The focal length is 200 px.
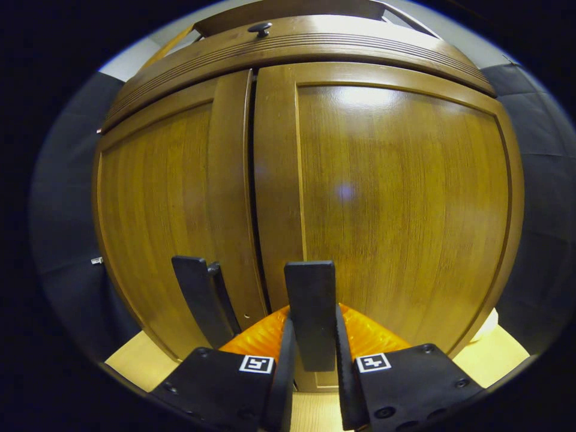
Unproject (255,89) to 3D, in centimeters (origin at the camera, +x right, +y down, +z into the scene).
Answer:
(-2.9, -11.2, 11.9)

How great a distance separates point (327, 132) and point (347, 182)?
4.2cm

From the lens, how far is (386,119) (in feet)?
0.364

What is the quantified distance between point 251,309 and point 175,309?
107 mm

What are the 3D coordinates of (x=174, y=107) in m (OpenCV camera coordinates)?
(-0.109, -0.113, 0.127)

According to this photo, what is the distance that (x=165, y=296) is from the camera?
0.166m

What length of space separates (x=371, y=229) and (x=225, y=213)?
0.344 feet

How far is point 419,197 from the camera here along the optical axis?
117 mm

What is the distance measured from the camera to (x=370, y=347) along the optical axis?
0.227ft

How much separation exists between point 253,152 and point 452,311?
0.869ft

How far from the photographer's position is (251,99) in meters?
0.123

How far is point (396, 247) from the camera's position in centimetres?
12.6

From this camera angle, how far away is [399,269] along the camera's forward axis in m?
0.129

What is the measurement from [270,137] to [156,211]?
12.4 cm

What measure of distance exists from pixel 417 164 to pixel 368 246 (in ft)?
0.261

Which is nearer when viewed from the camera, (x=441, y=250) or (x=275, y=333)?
(x=275, y=333)

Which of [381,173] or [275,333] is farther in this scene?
[381,173]

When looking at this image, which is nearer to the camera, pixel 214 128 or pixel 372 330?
pixel 372 330

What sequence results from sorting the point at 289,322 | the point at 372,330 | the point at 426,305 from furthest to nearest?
the point at 426,305 > the point at 289,322 > the point at 372,330

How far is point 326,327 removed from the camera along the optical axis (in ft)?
0.350

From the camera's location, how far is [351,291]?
13.8 centimetres

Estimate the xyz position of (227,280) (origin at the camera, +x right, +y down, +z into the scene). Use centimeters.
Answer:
(-5.1, 5.9, 14.4)

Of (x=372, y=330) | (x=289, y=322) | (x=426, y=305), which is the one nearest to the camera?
(x=372, y=330)
